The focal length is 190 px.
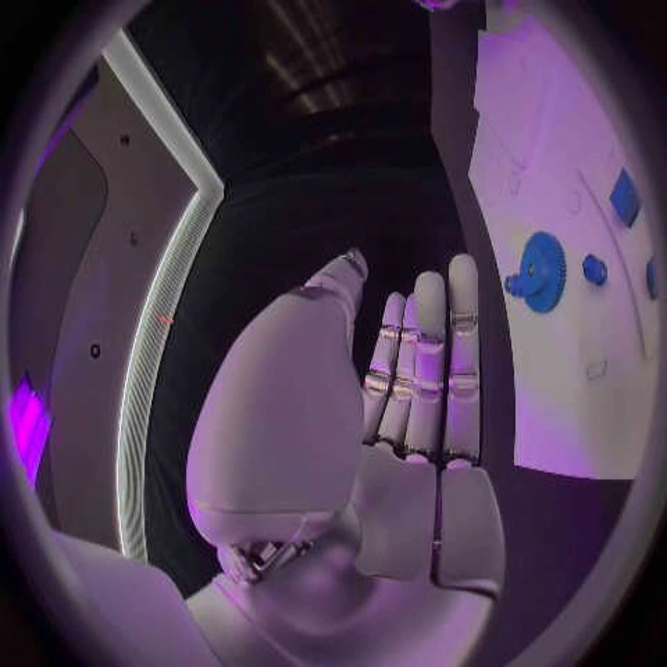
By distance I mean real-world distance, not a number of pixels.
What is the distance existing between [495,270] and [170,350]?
5.239ft

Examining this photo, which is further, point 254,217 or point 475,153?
point 254,217

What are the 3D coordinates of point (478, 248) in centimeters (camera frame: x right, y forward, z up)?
(25.8, 27.4, 12.7)

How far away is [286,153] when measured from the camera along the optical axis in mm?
1080

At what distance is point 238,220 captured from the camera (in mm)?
1081

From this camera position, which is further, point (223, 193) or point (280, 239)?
point (223, 193)

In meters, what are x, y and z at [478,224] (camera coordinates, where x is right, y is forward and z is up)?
(0.255, 0.262, 0.160)

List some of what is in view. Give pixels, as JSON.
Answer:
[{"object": "blue gear", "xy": [539, 268]}]

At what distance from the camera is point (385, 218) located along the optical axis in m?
0.730

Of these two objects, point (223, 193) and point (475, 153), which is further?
point (223, 193)

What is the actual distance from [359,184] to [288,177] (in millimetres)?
510

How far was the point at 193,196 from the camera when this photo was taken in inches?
44.97

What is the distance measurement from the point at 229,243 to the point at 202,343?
0.526m

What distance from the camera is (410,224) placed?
27.05 inches

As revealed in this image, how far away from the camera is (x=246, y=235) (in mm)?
996

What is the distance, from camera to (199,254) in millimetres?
1158

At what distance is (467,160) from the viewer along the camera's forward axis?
25.7cm

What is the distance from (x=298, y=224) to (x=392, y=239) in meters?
0.473
